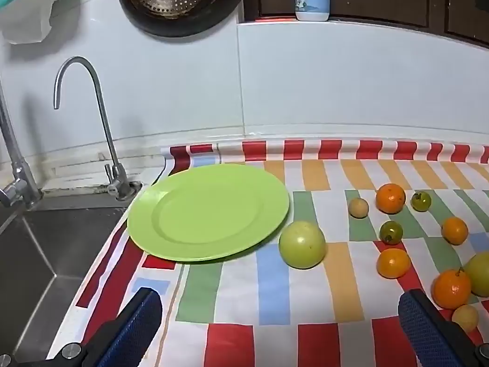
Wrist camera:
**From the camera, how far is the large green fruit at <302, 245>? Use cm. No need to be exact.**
28 cm

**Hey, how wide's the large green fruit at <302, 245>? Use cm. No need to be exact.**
5 cm

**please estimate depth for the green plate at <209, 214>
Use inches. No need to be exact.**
15 in

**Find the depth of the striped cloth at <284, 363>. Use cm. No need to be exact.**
21 cm

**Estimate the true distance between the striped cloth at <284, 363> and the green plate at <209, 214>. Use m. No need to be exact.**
0.23 m

